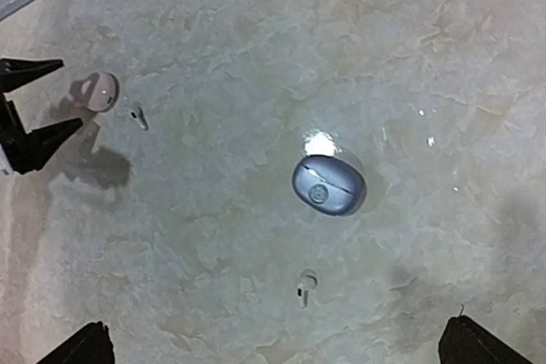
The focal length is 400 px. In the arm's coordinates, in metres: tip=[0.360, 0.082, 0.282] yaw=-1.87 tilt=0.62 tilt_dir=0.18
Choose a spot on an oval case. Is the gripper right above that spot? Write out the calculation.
Oval case: at (327, 184)
Going straight down, the gripper lands at: (370, 230)
Error right in the image ≈ -0.034 m
Error up in the image ≈ 0.045 m
Image right, in the arm's axes = (cos(yaw), sin(yaw)) = (cos(-1.87), sin(-1.87)) = (-0.295, -0.956)
Image up, in the arm's axes = (-sin(yaw), cos(yaw)) = (0.956, -0.295)
Move = error right * image right + error up * image up = -0.034 * (-0.295, -0.956) + 0.045 * (0.956, -0.295) = (0.053, 0.019) m
Target = tip + move = (0.360, 0.082) + (0.053, 0.019) = (0.413, 0.101) m
Distance to move = sqrt(0.053^2 + 0.019^2) = 0.056 m
Lined up (within 0.02 m)? 0.056 >= 0.02, so no
